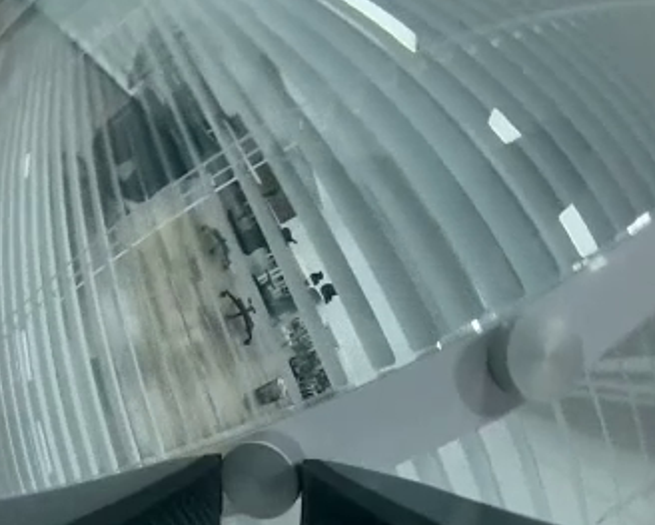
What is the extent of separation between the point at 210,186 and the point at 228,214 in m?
0.027

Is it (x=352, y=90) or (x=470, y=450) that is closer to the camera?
(x=470, y=450)

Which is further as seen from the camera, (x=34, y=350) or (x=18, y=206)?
(x=18, y=206)

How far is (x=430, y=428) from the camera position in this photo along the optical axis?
0.101 m

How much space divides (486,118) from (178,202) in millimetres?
193

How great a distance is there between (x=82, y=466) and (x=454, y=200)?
28.7 cm

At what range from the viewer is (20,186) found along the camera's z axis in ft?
0.799

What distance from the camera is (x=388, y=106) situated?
0.177 meters

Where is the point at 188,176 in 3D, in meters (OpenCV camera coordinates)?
(-0.092, -0.062, 0.192)

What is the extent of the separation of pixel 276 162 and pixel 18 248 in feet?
0.929

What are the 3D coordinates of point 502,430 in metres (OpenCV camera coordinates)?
(0.077, 0.067, 0.110)

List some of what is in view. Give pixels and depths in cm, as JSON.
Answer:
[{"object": "little round knob", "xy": [260, 478], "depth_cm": 9.1}]

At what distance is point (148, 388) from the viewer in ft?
0.486

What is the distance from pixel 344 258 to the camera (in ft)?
0.500

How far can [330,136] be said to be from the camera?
178 millimetres

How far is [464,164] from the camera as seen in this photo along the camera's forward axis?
0.157 metres

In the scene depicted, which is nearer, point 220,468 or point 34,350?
point 220,468

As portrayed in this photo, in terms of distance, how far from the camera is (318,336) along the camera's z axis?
137mm
